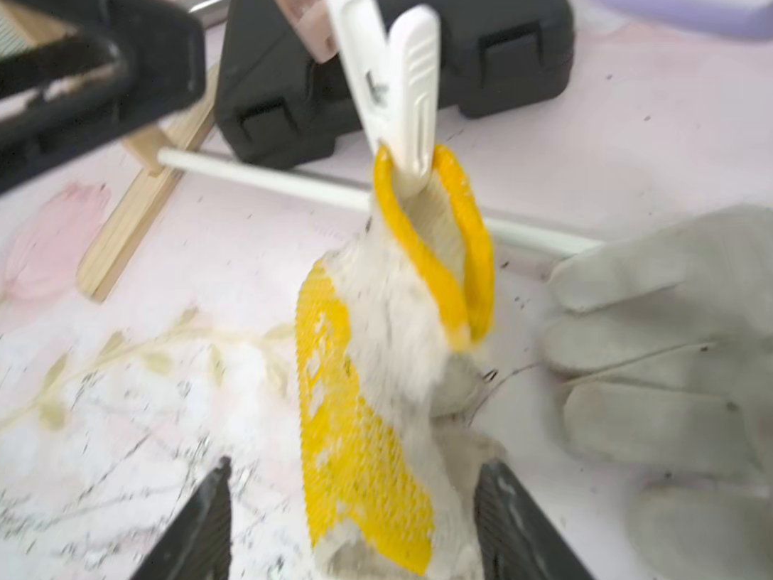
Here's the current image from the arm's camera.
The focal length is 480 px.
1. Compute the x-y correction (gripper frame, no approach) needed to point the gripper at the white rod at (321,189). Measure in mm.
Left 20 millimeters, down 32 millimeters
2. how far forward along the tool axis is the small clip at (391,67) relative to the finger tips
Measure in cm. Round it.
6 centimeters
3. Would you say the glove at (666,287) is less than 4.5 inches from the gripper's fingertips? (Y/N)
N
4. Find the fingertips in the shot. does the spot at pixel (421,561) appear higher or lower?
Lower
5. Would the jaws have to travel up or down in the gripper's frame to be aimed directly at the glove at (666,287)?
Down
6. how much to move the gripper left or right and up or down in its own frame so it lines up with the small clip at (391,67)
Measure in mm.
Right 10 millimeters, up 66 millimeters
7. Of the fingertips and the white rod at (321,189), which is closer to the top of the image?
The white rod at (321,189)
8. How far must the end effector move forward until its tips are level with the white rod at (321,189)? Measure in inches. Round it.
9 inches
